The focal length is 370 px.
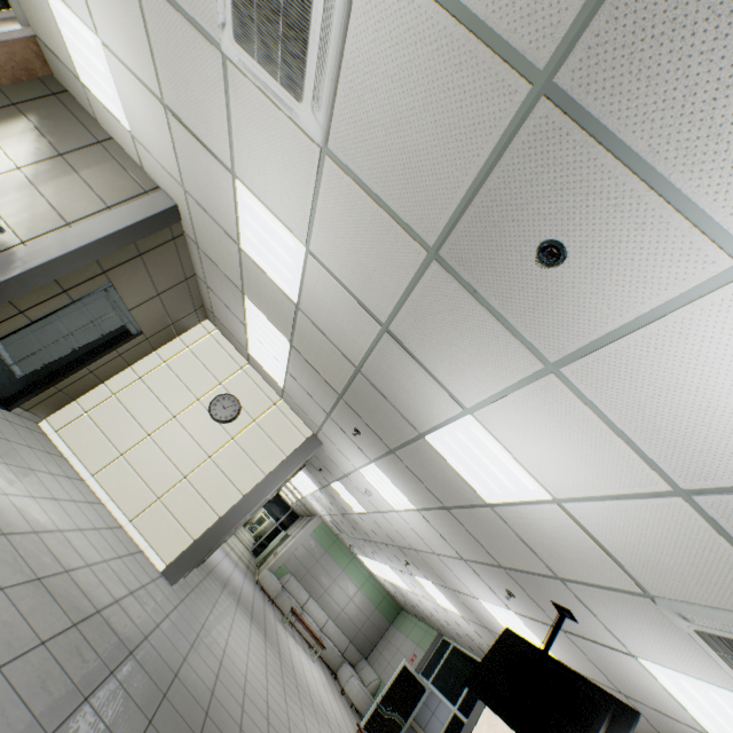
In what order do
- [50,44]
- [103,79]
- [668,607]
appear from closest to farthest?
1. [668,607]
2. [103,79]
3. [50,44]

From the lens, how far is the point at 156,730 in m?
2.96

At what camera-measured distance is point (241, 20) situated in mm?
2148

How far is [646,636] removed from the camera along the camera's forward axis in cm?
328

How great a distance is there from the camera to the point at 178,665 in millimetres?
4047

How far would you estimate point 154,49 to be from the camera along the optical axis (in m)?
3.05

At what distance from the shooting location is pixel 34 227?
13.9 ft

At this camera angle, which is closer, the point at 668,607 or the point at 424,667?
the point at 668,607

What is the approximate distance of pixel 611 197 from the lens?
1.47 m

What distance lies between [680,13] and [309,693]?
441 inches

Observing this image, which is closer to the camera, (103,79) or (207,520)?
(103,79)

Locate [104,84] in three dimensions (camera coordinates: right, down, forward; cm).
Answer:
(-295, -318, 413)

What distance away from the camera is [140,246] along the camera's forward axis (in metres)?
4.93

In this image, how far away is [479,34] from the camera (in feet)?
4.77

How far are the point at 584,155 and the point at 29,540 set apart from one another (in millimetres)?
5104

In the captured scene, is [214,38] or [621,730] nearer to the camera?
[214,38]

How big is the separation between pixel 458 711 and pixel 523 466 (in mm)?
9529

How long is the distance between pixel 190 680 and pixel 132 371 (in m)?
5.03

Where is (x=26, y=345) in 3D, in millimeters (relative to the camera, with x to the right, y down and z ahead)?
(-4582, -286, 4945)

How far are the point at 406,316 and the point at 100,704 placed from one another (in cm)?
362

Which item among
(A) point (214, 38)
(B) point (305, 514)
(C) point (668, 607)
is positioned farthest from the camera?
(B) point (305, 514)

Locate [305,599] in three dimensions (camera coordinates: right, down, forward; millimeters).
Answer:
(-2346, 8923, 14031)

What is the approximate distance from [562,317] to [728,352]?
656 mm
